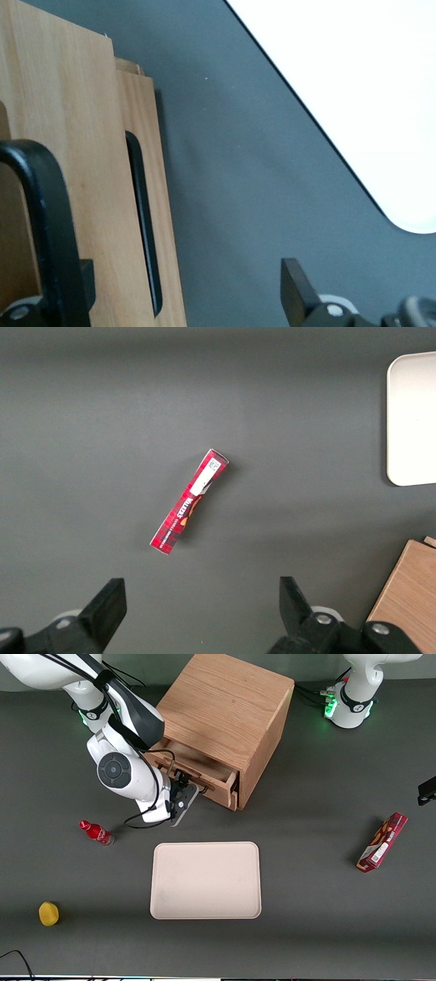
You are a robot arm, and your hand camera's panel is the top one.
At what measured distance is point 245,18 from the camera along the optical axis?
33.5 cm

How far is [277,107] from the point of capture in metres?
0.35

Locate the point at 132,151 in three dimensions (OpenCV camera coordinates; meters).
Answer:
(-0.071, -0.010, 0.258)

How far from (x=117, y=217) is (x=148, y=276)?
7.7 cm

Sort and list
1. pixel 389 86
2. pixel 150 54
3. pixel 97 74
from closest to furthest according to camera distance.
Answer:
1. pixel 97 74
2. pixel 389 86
3. pixel 150 54

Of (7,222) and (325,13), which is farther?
(325,13)

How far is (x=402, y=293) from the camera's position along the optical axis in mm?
340

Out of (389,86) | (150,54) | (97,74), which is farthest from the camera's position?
(150,54)

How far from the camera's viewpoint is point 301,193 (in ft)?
1.16

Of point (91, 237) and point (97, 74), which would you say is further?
point (97, 74)

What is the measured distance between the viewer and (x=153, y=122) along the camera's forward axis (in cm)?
35.4

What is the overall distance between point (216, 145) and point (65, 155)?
0.713ft

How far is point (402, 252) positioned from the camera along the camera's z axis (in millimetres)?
333

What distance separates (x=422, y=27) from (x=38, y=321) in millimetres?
362

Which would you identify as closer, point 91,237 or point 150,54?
point 91,237

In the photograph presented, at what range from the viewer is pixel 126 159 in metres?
0.23

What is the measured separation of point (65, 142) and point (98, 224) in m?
0.06

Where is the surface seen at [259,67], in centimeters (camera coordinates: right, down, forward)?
(4.5, -10.5, 34.5)

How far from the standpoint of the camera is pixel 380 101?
0.31 m

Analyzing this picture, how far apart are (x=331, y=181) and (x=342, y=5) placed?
17.8 cm

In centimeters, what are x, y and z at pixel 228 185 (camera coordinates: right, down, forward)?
(1.2, 2.6, 37.5)

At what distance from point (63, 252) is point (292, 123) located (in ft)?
0.93

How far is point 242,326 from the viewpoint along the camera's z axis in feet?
1.31
